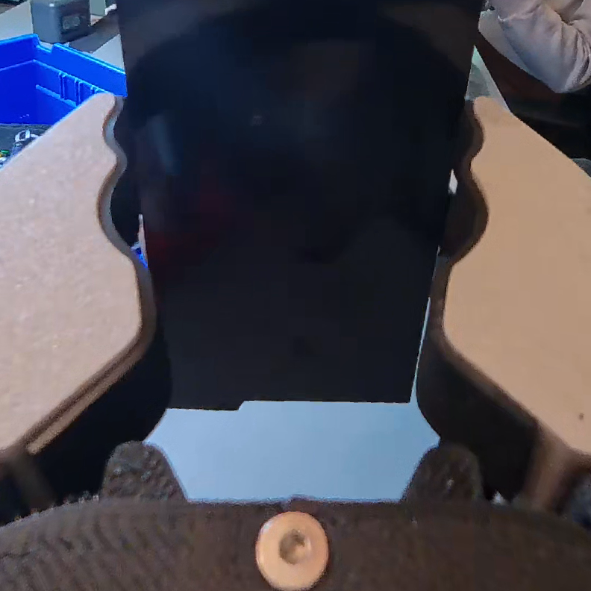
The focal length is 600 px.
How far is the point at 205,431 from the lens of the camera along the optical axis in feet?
1.244

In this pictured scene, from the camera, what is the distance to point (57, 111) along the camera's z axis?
0.567 metres

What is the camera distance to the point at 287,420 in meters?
0.390

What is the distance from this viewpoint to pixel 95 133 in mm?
105

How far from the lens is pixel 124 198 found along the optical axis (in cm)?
10.0

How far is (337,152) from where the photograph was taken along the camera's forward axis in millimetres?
120

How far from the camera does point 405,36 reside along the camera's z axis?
4.04 inches

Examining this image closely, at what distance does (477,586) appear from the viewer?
0.055m

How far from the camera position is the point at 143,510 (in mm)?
60
